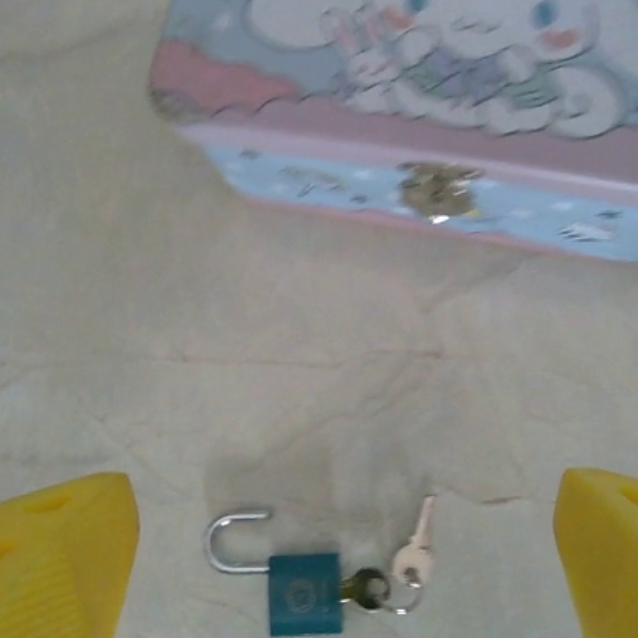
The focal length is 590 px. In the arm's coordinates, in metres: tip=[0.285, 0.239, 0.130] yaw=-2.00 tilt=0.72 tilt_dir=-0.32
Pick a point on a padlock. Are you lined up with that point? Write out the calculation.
Padlock: at (302, 590)
Going straight down, the gripper lands at: (377, 463)
Offset right in the picture ~ -0.026 m
Offset up in the picture ~ -0.040 m
Picture right, in the arm's axes = (cos(yaw), sin(yaw)) = (cos(-2.00), sin(-2.00)) = (-0.416, -0.909)
Picture up, in the arm's axes = (-sin(yaw), cos(yaw)) = (0.909, -0.416)
Move = offset right * picture right + offset up * picture up = -0.026 * (-0.416, -0.909) + (-0.040) * (0.909, -0.416) = (-0.026, 0.040) m
Target = tip + move = (0.285, 0.239) + (-0.026, 0.040) = (0.259, 0.279) m
Distance to move = sqrt((-0.026)**2 + 0.040**2) = 0.048 m
Lined up (within 0.02 m)? 0.048 >= 0.02, so no
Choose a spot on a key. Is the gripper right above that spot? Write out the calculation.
Key: at (414, 540)
Going straight down, the gripper lands at: (377, 463)
Offset right in the picture ~ 0.012 m
Offset up in the picture ~ -0.025 m
Picture right, in the arm's axes = (cos(yaw), sin(yaw)) = (cos(-2.00), sin(-2.00)) = (-0.416, -0.909)
Picture up, in the arm's axes = (-sin(yaw), cos(yaw)) = (0.909, -0.416)
Move = offset right * picture right + offset up * picture up = 0.012 * (-0.416, -0.909) + (-0.025) * (0.909, -0.416) = (-0.028, -0.001) m
Target = tip + move = (0.285, 0.239) + (-0.028, -0.001) = (0.257, 0.238) m
Distance to move = sqrt((-0.028)**2 + (-0.001)**2) = 0.028 m
Lined up (within 0.02 m)? 0.028 >= 0.02, so no
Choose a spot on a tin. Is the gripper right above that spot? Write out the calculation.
Tin: at (492, 100)
Going straight down, the gripper lands at: (377, 463)
Offset right in the picture ~ 0.036 m
Offset up in the picture ~ 0.095 m
Picture right, in the arm's axes = (cos(yaw), sin(yaw)) = (cos(-2.00), sin(-2.00)) = (-0.416, -0.909)
Picture up, in the arm's axes = (-sin(yaw), cos(yaw)) = (0.909, -0.416)
Move = offset right * picture right + offset up * picture up = 0.036 * (-0.416, -0.909) + 0.095 * (0.909, -0.416) = (0.071, -0.072) m
Target = tip + move = (0.285, 0.239) + (0.071, -0.072) = (0.356, 0.167) m
Distance to move = sqrt(0.071**2 + (-0.072)**2) = 0.101 m
Lined up (within 0.02 m)? 0.101 >= 0.02, so no
